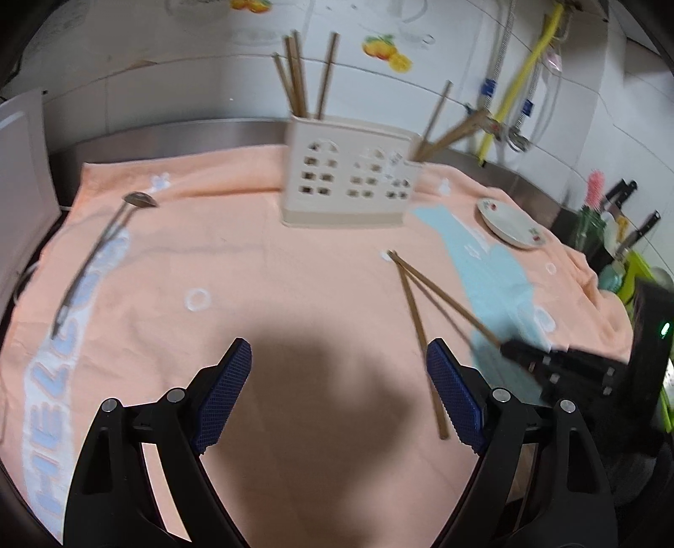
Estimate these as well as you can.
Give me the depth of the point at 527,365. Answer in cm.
16.1 cm.
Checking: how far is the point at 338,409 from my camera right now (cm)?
17.6 cm.
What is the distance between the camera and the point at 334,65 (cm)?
32.4 cm.
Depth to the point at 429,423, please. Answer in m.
0.176 m.
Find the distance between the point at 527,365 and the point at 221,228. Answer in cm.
35.9 cm.
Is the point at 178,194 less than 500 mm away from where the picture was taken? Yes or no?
Yes.
